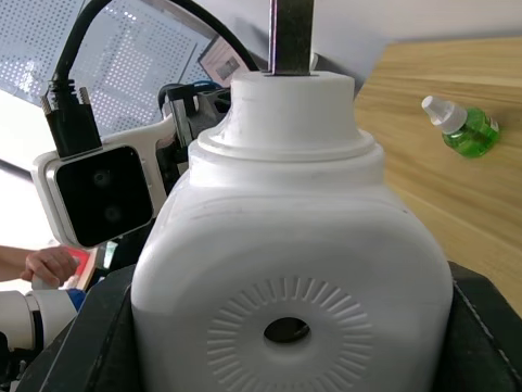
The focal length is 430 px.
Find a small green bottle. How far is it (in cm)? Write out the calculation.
Position in the image: (470, 133)
Opposite edges: (424, 99), (491, 147)
Size in the image = sqrt((491 - 424)**2 + (147 - 99)**2) = 82 px
Actual size ~ 8.2 cm
Depth = focal length * actual size / size in the image = 430 * 8.2 / 82 = 43.0 cm
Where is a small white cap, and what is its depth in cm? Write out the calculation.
Position in the image: (448, 116)
Opposite edges: (422, 104), (463, 125)
Size in the image = sqrt((463 - 422)**2 + (125 - 104)**2) = 46 px
Actual size ~ 4.4 cm
Depth = focal length * actual size / size in the image = 430 * 4.4 / 46 = 41.1 cm
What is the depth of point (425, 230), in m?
0.07
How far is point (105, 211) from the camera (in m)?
0.19
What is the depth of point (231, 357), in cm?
7.5
